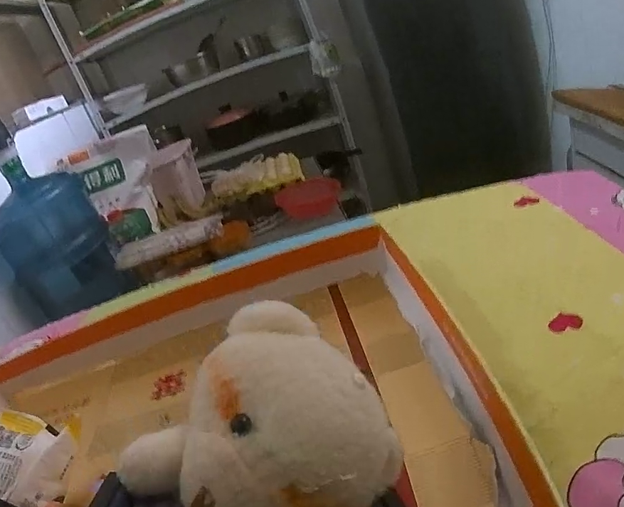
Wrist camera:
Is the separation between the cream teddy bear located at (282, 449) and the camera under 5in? Yes
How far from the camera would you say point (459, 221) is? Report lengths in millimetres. 305
